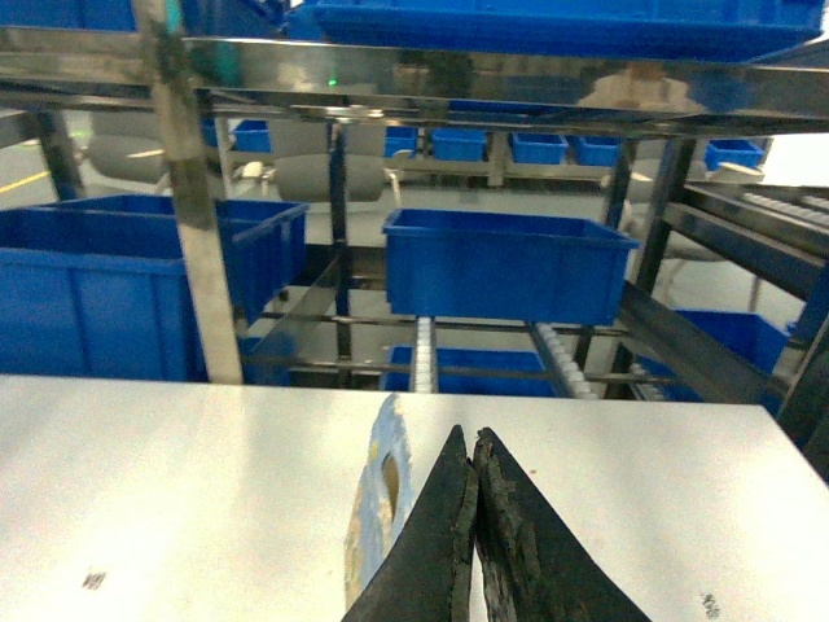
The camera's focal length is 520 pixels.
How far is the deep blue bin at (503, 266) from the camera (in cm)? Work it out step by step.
Real span ≈ 43.7 cm
Opposite edges: (386, 260), (624, 273)
Apparent span = √((624 − 386)² + (273 − 260)²) = 238 px
Depth = focal length × real span / apparent span = 520 × 43.7 / 238 = 95.5 cm
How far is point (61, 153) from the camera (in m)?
1.158
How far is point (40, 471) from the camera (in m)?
0.475
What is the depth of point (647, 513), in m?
0.461
